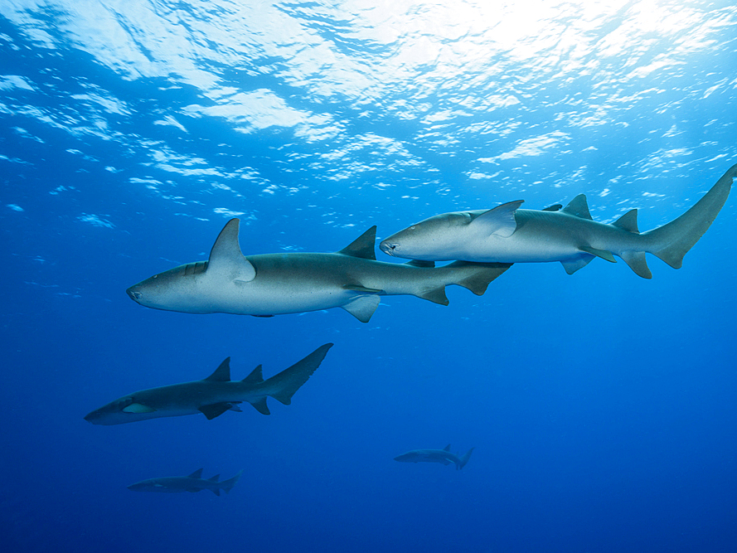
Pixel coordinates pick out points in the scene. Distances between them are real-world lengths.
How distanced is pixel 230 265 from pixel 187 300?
1.79ft

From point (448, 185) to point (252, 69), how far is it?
1007 cm

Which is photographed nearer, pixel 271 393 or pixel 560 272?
pixel 271 393

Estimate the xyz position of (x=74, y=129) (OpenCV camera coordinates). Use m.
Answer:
(-11.34, -5.67, 15.69)

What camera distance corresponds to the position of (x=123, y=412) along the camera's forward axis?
216 inches

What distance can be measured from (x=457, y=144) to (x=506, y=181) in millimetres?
4067

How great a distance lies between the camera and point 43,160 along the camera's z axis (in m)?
17.2

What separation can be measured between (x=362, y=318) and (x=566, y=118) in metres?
16.3

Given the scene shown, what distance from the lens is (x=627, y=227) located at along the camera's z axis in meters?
3.62

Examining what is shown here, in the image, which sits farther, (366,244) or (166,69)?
(166,69)

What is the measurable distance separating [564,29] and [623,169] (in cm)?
1030

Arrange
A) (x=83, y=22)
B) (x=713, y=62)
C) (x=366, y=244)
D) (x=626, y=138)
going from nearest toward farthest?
(x=366, y=244) < (x=83, y=22) < (x=713, y=62) < (x=626, y=138)

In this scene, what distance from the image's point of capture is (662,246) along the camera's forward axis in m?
3.50

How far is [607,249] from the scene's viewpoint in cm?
342

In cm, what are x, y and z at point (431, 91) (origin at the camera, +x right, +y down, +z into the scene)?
(230, -667, 1408)

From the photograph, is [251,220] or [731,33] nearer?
[731,33]

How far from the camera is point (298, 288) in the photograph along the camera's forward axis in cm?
301

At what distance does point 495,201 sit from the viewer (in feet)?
65.4

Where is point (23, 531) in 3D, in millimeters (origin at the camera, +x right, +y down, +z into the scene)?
(-36512, 27126, 43342)

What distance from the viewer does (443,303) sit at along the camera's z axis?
323 centimetres

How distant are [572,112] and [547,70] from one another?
9.05 ft

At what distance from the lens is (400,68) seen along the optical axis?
13.2 metres

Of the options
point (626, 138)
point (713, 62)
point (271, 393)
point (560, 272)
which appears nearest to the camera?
point (271, 393)
